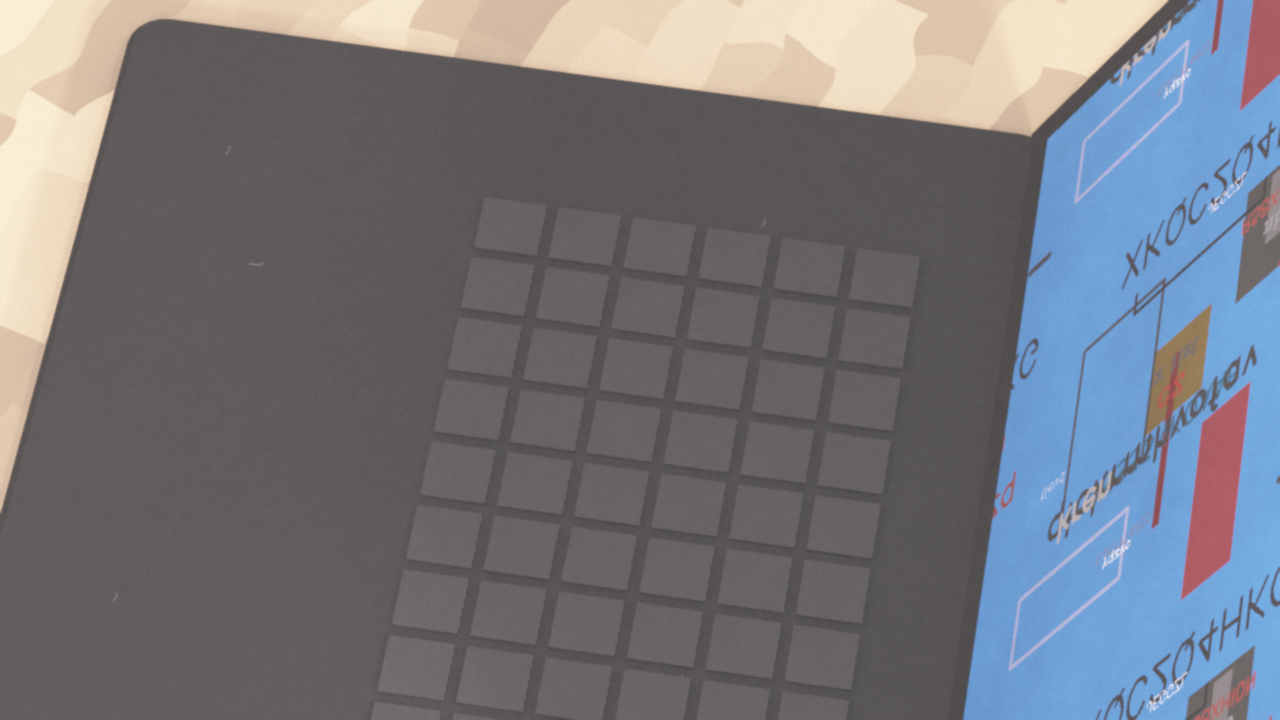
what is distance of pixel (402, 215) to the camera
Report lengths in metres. 1.41
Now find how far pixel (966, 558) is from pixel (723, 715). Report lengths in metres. 0.07
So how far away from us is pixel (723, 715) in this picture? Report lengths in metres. 1.33
